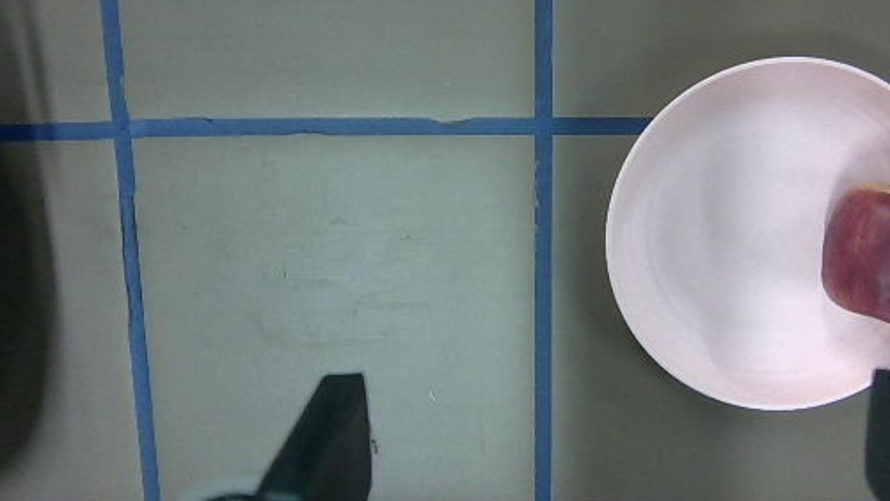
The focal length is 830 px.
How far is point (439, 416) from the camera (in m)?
0.49
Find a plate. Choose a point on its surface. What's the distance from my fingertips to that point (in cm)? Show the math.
Where the fingertips would meet: pixel (616, 394), depth ≈ 15.9 cm
Plate: pixel (729, 185), depth ≈ 46.8 cm
Forward = object depth - fingertip depth = 46.8 - 15.9 = 30.9 cm
Right of the fingertips ≈ 8.6 cm
Down from the fingertips ≈ -4.2 cm
Total distance = √(forward² + right² + down²) = √(30.9² + 8.6² + (-4.2)²) = 32.3 cm
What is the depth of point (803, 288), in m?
0.48
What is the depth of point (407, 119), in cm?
46.5
